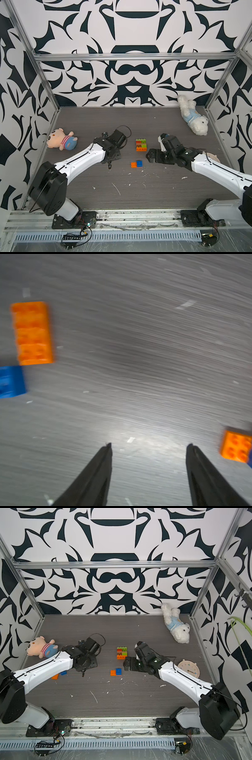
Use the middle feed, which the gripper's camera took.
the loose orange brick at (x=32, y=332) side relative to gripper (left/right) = Left
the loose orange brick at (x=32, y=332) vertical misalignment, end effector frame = Up by 5.8 centimetres
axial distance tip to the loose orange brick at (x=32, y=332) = 9.5 centimetres
